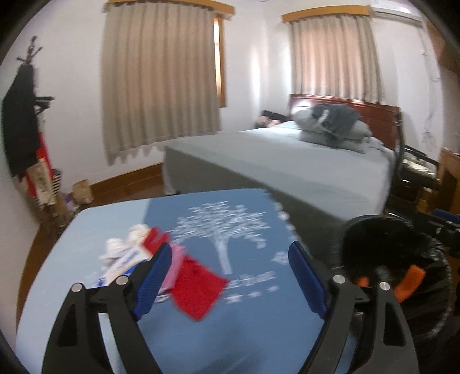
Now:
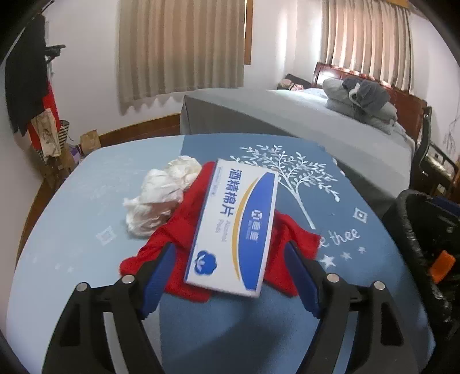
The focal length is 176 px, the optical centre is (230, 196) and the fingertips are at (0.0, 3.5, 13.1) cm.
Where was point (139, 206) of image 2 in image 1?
[104, 260]
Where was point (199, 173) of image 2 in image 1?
[146, 236]
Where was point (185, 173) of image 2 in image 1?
[136, 238]
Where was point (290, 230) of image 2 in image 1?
[201, 275]
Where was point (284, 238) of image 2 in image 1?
[194, 281]
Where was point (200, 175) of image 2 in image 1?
[147, 238]
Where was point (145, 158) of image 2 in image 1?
[117, 220]
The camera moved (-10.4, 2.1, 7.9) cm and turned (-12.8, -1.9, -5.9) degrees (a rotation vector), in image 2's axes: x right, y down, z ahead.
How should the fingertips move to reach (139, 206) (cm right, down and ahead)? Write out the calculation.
Match in image 1: (104, 260)
Lens distortion: too large to triangulate
Depth by eye ≈ 14.2 cm
Right of the camera ≈ -8.1 cm
Down from the camera ≈ 0.9 cm
Offset = (right, down, depth) - fingertips = (-8.1, 0.9, 14.2) - (0.0, 3.5, 13.1) = (-8.1, -2.6, 1.1) cm
If I closed now, would that point be between the fingertips? no
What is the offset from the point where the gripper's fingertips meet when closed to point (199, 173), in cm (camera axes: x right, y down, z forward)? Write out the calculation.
Match in image 1: (146, 236)
Lens distortion: too large to triangulate
Depth by eye ≈ 21.4 cm
Right of the camera = (x - centre x) * depth / focal length = (199 - 230) * 21.4 / 176 = -3.8 cm
Down from the camera = (y - centre y) * depth / focal length = (173 - 196) * 21.4 / 176 = -2.8 cm
Offset = (right, down, depth) - fingertips = (-3.8, -2.8, 21.4) - (0.0, 3.5, 13.1) = (-3.8, -6.3, 8.3) cm
If I closed now, would that point be between the fingertips? no
